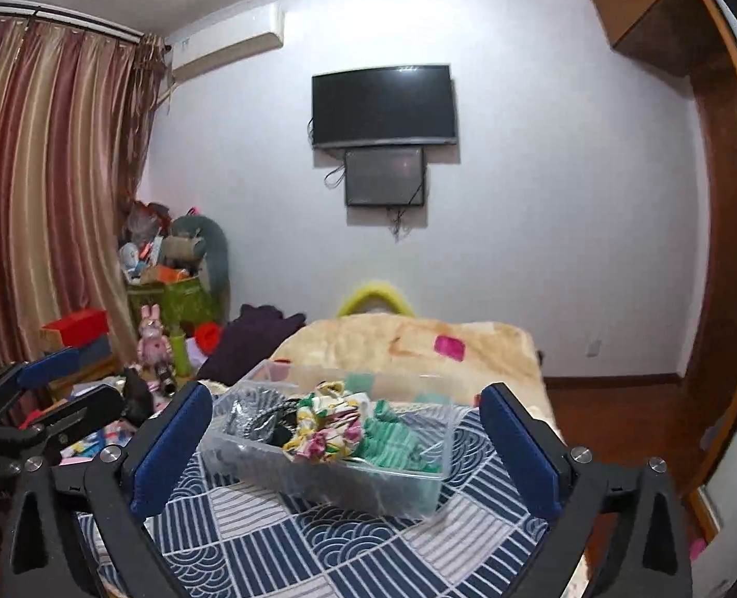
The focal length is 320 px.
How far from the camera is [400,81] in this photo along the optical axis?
1324 millimetres

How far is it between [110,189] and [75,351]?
2.04 metres

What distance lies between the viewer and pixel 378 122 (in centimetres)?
140.5

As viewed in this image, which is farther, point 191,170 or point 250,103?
point 191,170

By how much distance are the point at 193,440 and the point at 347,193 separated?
5.070 feet

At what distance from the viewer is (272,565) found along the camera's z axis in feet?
0.63

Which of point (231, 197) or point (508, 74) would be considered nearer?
point (508, 74)

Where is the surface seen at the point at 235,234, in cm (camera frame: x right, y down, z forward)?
(-79.5, -39.0, 178.2)

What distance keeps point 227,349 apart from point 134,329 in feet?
3.95

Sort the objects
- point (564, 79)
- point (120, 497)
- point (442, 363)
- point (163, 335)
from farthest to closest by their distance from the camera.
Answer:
point (564, 79) > point (163, 335) > point (442, 363) > point (120, 497)

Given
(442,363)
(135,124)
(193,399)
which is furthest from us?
(135,124)

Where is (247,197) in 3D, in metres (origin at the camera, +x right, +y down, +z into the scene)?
(-0.699, -0.597, 1.709)

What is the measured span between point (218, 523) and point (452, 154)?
1625 millimetres

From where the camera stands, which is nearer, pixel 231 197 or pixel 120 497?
pixel 120 497

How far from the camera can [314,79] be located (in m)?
1.40

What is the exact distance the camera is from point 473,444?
0.31 m

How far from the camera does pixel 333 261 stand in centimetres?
170.6

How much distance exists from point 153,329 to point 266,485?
1003mm

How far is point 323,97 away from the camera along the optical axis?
4.654 ft

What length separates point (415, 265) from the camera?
5.318ft

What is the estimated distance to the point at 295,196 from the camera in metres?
1.66

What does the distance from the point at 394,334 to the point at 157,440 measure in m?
0.82

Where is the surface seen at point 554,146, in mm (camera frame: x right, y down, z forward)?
(963, -766, 1304)
